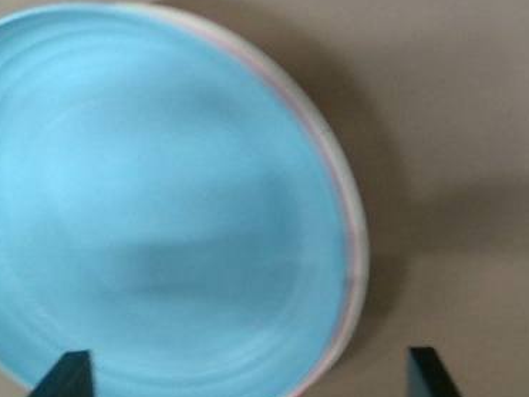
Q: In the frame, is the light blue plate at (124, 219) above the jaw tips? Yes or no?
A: yes
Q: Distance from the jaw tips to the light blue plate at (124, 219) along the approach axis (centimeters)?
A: 9.3 cm
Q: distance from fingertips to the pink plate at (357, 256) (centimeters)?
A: 6.7 cm
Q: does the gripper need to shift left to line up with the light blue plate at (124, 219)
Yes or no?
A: yes
